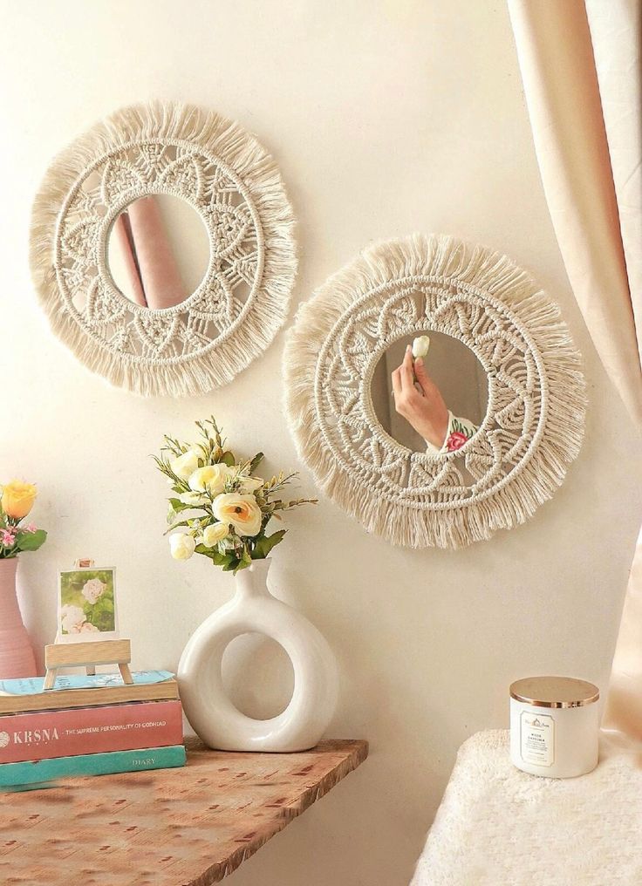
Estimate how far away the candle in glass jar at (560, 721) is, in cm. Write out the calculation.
Edges: (554, 676), (554, 778)
Actual span ≈ 12.7 cm
Span in pixels = 778 - 676 = 102 px
Focal length ≈ 900 px
Depth = focal length × actual span / span in pixels = 900 × 12.7 / 102 = 112.1 cm
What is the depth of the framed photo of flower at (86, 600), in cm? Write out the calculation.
Edges: (86, 567), (86, 642)
Actual span ≈ 11.9 cm
Span in pixels = 642 - 567 = 75 px
Depth = focal length × actual span / span in pixels = 900 × 11.9 / 75 = 142.8 cm
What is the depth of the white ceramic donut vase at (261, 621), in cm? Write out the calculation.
Edges: (257, 561), (257, 752)
Actual span ≈ 30.3 cm
Span in pixels = 752 - 561 = 191 px
Depth = focal length × actual span / span in pixels = 900 × 30.3 / 191 = 142.8 cm
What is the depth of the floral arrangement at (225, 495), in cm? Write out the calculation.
Edges: (154, 457), (280, 542)
Actual span ≈ 24.2 cm
Span in pixels = √((280 - 154)² + (542 - 457)²) = 152 px
Depth = focal length × actual span / span in pixels = 900 × 24.2 / 152 = 143.3 cm
